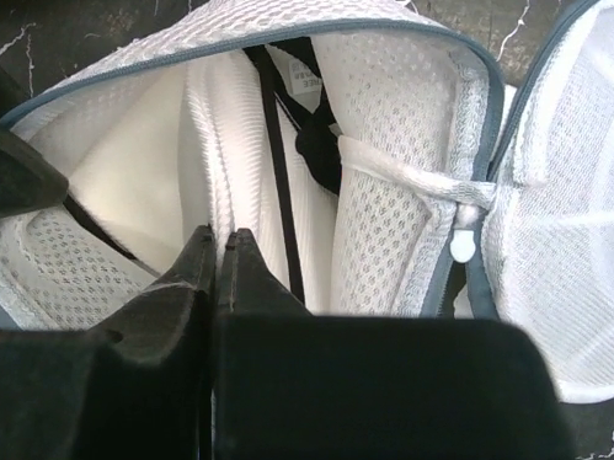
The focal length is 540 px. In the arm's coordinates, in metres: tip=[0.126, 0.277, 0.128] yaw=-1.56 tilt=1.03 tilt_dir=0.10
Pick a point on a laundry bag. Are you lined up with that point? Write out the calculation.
Laundry bag: at (581, 193)
Going straight down, the gripper lands at: (264, 247)
Gap right in the image ≈ 0.114 m
Gap up in the image ≈ 0.016 m
Image right, in the arm's axes = (cos(yaw), sin(yaw)) = (cos(-1.56), sin(-1.56)) = (0.011, -1.000)
Image up, in the arm's axes = (-sin(yaw), cos(yaw)) = (1.000, 0.011)
Move = gap right × image right + gap up × image up = 0.114 × (0.011, -1.000) + 0.016 × (1.000, 0.011) = (0.017, -0.114) m
New position = tip + move = (0.126, 0.277) + (0.017, -0.114) = (0.143, 0.163) m
Distance to move = √(0.017² + (-0.114)²) = 0.115 m
Lined up (within 0.02 m)? 0.115 ≥ 0.02, so no
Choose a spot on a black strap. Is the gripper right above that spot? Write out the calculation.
Black strap: at (262, 62)
Going straight down, the gripper lands at: (264, 247)
Gap right in the image ≈ 0.007 m
Gap up in the image ≈ 0.069 m
Image right, in the arm's axes = (cos(yaw), sin(yaw)) = (cos(-1.56), sin(-1.56)) = (0.011, -1.000)
Image up, in the arm's axes = (-sin(yaw), cos(yaw)) = (1.000, 0.011)
Move = gap right × image right + gap up × image up = 0.007 × (0.011, -1.000) + 0.069 × (1.000, 0.011) = (0.069, -0.006) m
New position = tip + move = (0.126, 0.277) + (0.069, -0.006) = (0.195, 0.271) m
Distance to move = √(0.069² + (-0.006)²) = 0.069 m
Lined up (within 0.02 m)? 0.069 ≥ 0.02, so no
